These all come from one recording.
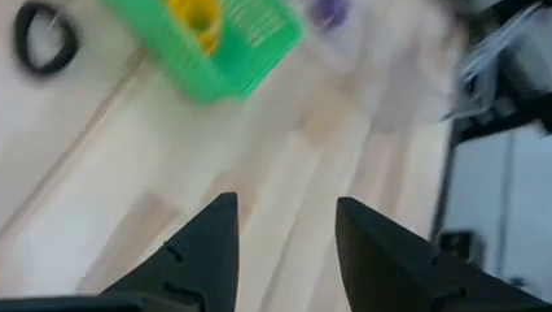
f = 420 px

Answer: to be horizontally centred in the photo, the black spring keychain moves right.
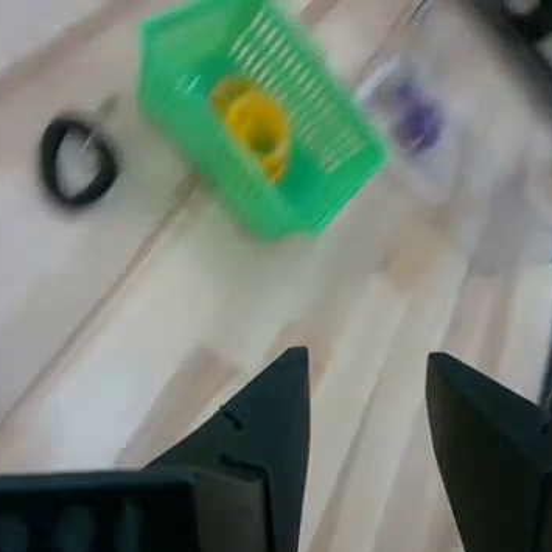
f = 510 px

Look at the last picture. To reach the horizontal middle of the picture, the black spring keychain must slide right.
